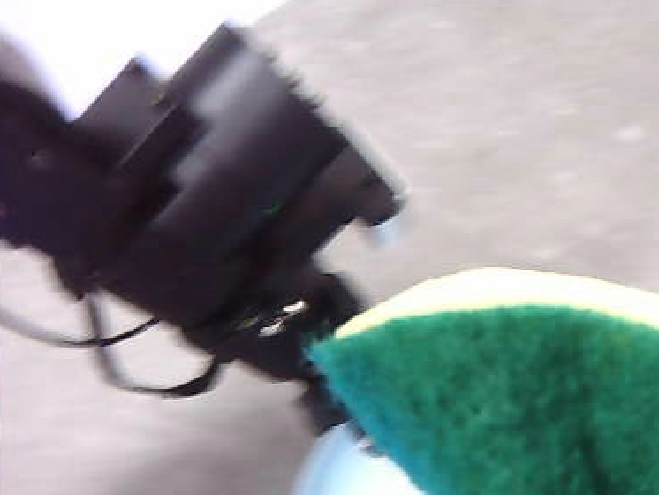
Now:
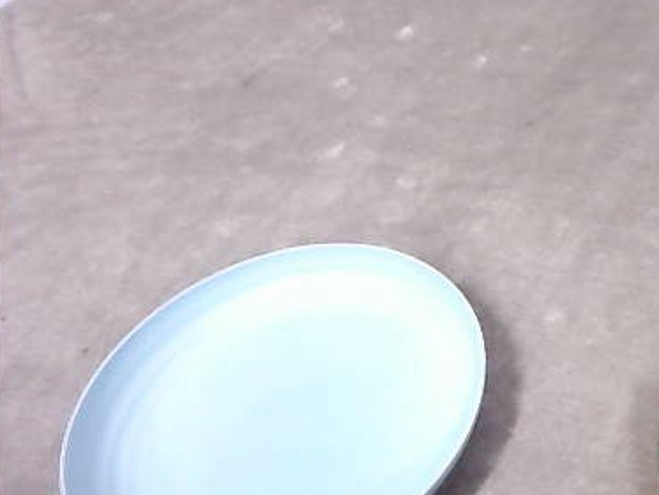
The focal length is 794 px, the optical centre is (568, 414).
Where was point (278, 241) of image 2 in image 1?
hidden
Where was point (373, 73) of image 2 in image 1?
[593, 174]
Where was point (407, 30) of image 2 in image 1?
[629, 132]
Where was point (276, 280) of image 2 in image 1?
hidden
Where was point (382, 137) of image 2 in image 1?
[593, 247]
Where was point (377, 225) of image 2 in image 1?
hidden
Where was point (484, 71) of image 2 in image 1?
out of view
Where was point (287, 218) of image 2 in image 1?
hidden
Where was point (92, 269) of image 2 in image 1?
hidden
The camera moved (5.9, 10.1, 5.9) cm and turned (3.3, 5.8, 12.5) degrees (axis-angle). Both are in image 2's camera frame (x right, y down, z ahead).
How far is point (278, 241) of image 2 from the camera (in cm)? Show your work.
Match in image 1: hidden, so can't triangulate
Depth ≈ 48.4 cm
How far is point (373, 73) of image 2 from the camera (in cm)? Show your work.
Match in image 1: (593, 174)
Lens distortion: small
With the camera's turn undone = (593, 174) rotated by (-3.3, -5.8, -12.5) degrees = (466, 231)
Shift in y = 231 - 73 = 158 px
Pixels from centre = 231 - 414 = -183 px
Depth = (focal length × move down - pixels from centre × move ahead) / shift = (794 × 10.1 - (-183) × 5.9) / 158 = (8019.4 - (-1079.7)) / 158 = 9099.1 / 158 = 57.6 cm
